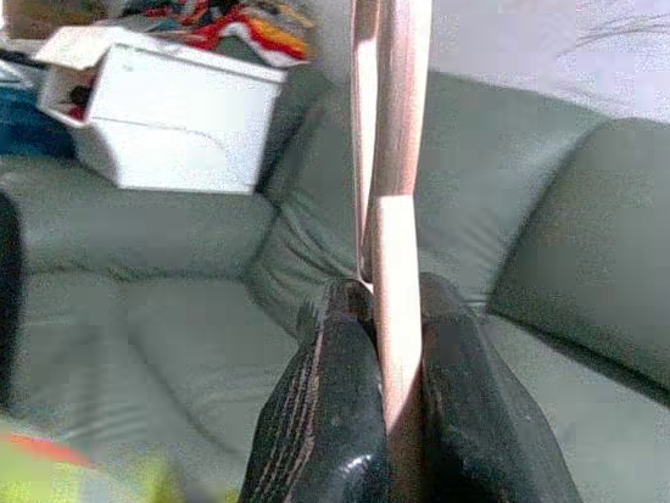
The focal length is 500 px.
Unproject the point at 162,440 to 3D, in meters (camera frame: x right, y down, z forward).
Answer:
(-0.210, 0.230, 0.596)

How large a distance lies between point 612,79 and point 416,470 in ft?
3.30

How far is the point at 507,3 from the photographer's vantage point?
1.01 m

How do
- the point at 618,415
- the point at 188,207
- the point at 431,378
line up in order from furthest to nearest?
the point at 188,207, the point at 618,415, the point at 431,378

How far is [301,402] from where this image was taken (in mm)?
61

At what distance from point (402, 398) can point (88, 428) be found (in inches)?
24.70

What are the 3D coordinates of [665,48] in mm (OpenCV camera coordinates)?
(555, -342, 824)

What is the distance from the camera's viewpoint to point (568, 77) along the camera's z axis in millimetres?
930

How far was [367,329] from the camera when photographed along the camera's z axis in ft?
0.24

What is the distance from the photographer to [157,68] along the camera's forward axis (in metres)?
0.93

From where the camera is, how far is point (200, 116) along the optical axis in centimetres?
100.3

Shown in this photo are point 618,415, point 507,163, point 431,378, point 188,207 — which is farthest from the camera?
point 188,207

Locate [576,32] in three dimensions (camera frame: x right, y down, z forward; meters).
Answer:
(0.450, -0.408, 0.917)

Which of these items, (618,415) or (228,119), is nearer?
(618,415)

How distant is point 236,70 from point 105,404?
0.69m

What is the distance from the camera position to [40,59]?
100.3 cm

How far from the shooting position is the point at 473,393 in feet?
0.20

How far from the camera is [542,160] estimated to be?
77.5 cm

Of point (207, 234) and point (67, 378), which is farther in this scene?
point (207, 234)

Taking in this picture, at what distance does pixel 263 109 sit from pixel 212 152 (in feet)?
0.49

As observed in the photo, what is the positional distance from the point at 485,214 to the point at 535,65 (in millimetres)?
389

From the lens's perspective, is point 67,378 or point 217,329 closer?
point 67,378

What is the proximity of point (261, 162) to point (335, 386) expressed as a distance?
1105 millimetres
